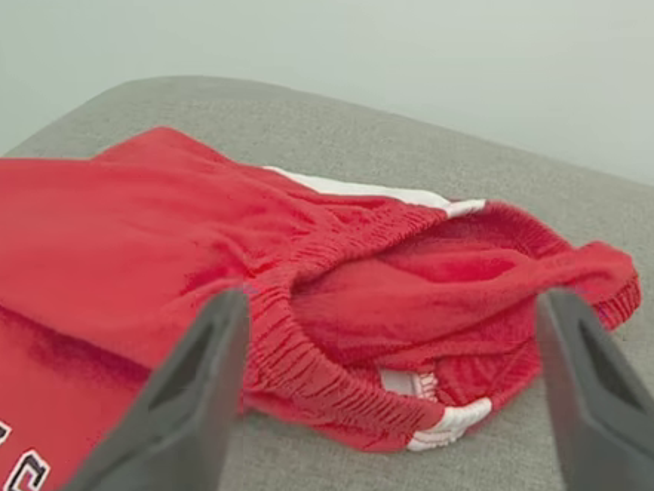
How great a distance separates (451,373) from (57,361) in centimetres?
12.1

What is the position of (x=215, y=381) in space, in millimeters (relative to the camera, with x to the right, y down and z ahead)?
(-14, 17, 93)

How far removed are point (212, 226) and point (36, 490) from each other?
9.4 centimetres

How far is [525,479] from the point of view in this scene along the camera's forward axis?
22.5 cm

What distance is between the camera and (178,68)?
0.669m

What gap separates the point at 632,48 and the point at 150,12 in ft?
1.335

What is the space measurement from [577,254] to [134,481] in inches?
8.40

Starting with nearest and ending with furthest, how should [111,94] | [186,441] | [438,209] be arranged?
[186,441] < [438,209] < [111,94]

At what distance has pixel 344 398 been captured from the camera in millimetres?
203

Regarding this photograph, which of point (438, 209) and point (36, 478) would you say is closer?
point (36, 478)

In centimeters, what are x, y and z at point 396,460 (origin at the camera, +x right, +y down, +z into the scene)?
(2.1, 6.7, 22.6)

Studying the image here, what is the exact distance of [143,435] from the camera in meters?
0.082

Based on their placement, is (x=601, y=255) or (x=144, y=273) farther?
(x=601, y=255)

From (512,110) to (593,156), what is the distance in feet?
0.263

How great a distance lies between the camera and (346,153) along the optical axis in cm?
39.3

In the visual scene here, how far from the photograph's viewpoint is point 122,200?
0.261 metres

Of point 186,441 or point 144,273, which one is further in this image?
point 144,273

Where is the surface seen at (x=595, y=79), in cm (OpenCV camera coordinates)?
(21.2, -13.4, 56.5)

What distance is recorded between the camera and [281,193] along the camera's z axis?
0.279 metres

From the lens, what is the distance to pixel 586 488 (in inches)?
3.24

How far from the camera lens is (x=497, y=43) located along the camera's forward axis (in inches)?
22.48

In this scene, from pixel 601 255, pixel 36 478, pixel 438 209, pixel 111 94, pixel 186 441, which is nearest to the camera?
pixel 186 441

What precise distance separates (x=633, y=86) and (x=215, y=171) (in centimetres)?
39.9
